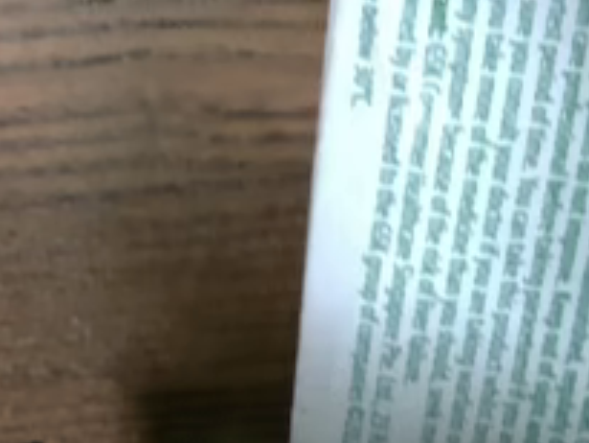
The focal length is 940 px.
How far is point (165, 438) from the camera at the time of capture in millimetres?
120

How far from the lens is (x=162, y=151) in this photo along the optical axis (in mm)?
106

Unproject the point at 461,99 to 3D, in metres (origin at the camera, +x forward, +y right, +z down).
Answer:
(0.076, 0.014, -0.010)

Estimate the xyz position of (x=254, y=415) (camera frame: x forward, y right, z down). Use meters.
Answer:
(0.117, -0.004, 0.023)

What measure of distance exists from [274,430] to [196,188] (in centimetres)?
3.2

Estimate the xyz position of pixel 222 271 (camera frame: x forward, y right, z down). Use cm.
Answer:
(11.1, -0.8, 0.6)

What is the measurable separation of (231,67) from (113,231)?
0.94 inches

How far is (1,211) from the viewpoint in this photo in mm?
112

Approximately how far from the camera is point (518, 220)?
3.09 inches

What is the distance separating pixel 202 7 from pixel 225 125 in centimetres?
1.3

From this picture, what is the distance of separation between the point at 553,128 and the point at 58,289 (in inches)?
2.51

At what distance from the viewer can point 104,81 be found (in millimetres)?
104

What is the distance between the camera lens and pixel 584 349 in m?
0.082

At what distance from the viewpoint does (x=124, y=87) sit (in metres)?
0.104

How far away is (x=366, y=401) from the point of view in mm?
89

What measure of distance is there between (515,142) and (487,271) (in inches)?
0.48

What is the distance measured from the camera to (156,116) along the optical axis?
4.12 inches
